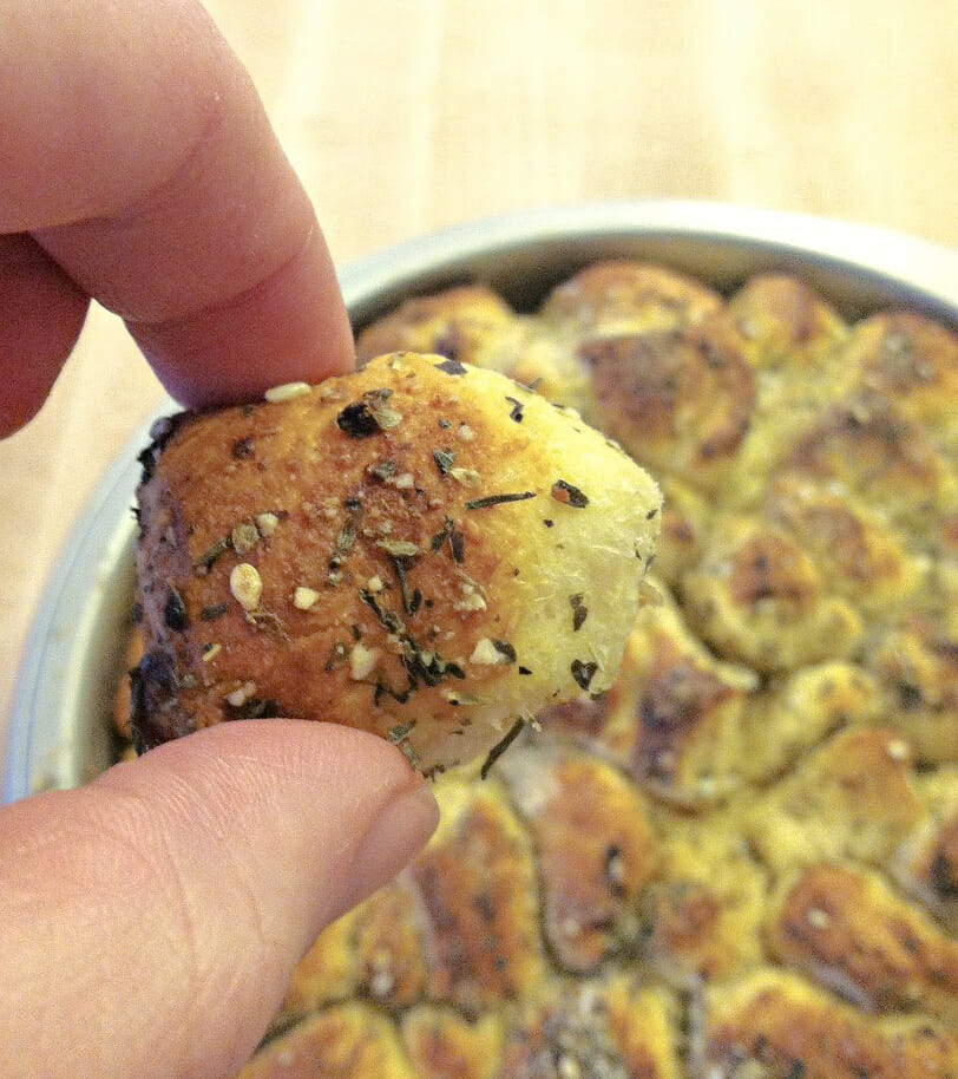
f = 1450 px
the surface at (x=313, y=571) distance from viewpoint: 4.6 inches
Euclidean distance the pull apart bread at pixel (x=387, y=558) to the rosemary flake at pixel (x=498, y=499): 0.4 inches
camera-to-rosemary flake at pixel (x=498, y=499) distance: 4.6 inches
